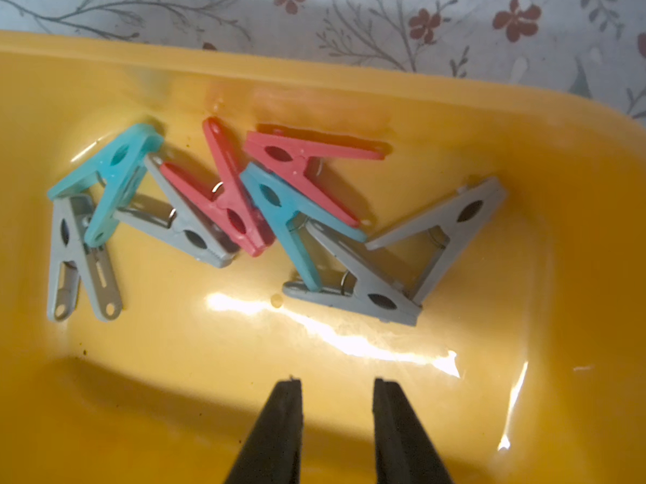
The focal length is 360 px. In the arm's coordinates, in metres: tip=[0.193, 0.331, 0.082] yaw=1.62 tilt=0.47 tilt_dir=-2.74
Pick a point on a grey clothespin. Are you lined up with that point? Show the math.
Grey clothespin: pixel (79, 261)
Where the gripper would land: (363, 319)
Offset right in the image ≈ -0.125 m
Offset up in the image ≈ 0.022 m
Image right, in the arm's axes = (cos(yaw), sin(yaw)) = (cos(1.62), sin(1.62)) = (-0.049, 0.999)
Image up, in the arm's axes = (-sin(yaw), cos(yaw)) = (-0.999, -0.049)
Move = offset right × image right + offset up × image up = -0.125 × (-0.049, 0.999) + 0.022 × (-0.999, -0.049) = (-0.016, -0.126) m
New position = tip + move = (0.193, 0.331) + (-0.016, -0.126) = (0.177, 0.205) m
Length of the move = √((-0.016)² + (-0.126)²) = 0.127 m
Lined up (within 0.02 m)? 0.127 ≥ 0.02, so no
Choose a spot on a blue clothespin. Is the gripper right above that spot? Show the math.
Blue clothespin: pixel (115, 165)
Where the gripper would land: (363, 319)
Offset right in the image ≈ -0.106 m
Offset up in the image ≈ 0.062 m
Image right, in the arm's axes = (cos(yaw), sin(yaw)) = (cos(1.62), sin(1.62)) = (-0.049, 0.999)
Image up, in the arm's axes = (-sin(yaw), cos(yaw)) = (-0.999, -0.049)
Move = offset right × image right + offset up × image up = -0.106 × (-0.049, 0.999) + 0.062 × (-0.999, -0.049) = (-0.057, -0.109) m
New position = tip + move = (0.193, 0.331) + (-0.057, -0.109) = (0.136, 0.222) m
Length of the move = √((-0.057)² + (-0.109)²) = 0.123 m
Lined up (within 0.02 m)? 0.123 ≥ 0.02, so no
